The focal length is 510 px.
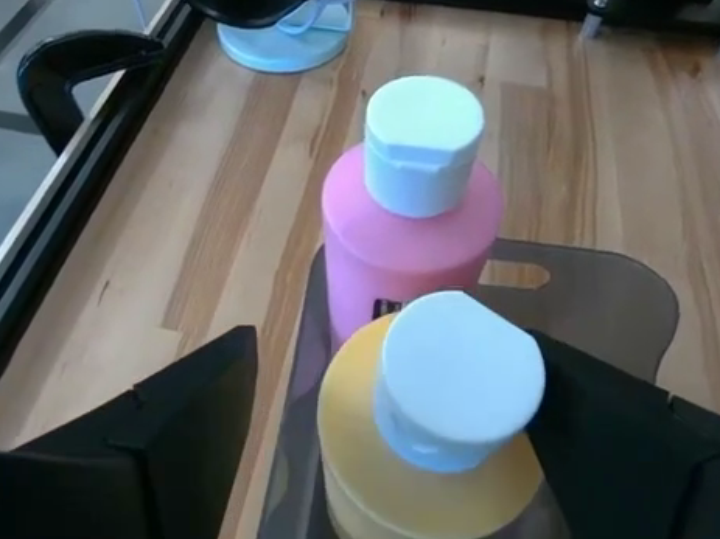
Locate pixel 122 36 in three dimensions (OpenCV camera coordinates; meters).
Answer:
(-0.161, -0.158, 0.334)

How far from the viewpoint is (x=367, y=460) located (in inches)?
3.73

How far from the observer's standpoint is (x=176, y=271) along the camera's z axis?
0.943 feet

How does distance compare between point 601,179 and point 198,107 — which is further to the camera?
point 198,107

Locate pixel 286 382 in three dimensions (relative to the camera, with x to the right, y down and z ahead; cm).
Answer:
(-3.7, 5.8, 25.4)

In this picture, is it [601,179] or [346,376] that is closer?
[346,376]

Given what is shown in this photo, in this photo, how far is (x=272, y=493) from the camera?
0.224 metres

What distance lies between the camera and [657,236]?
308mm

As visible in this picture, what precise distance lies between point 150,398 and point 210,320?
0.206 m

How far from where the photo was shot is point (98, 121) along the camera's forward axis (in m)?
0.327

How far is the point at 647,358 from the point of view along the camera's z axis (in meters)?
0.198

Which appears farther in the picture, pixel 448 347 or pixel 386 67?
pixel 386 67

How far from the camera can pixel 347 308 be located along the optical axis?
0.156 meters

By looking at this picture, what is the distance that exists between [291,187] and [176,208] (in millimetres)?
73

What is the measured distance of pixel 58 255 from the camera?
28.6 cm

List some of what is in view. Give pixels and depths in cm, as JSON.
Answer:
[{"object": "yellow-orange paint bottle", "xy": [447, 454], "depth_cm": 8.2}]

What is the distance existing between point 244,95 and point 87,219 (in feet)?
0.471

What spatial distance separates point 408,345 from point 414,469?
0.084 feet
